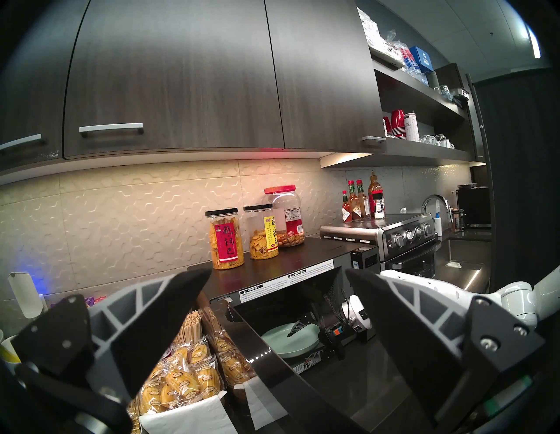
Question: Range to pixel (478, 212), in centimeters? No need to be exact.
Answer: About 162 cm

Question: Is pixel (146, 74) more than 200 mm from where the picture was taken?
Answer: Yep

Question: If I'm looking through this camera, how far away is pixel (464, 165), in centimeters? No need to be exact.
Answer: About 230 cm

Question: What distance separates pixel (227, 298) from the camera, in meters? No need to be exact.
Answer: About 0.43 m

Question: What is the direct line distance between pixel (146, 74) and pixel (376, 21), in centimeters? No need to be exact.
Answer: About 198 cm

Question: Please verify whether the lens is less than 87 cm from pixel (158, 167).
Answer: Yep

